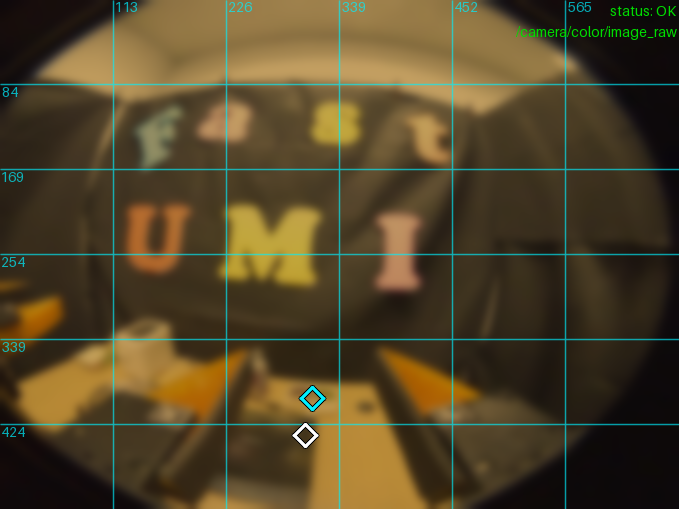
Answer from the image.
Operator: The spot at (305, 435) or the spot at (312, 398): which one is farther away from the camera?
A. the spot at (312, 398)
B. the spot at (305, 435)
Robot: A
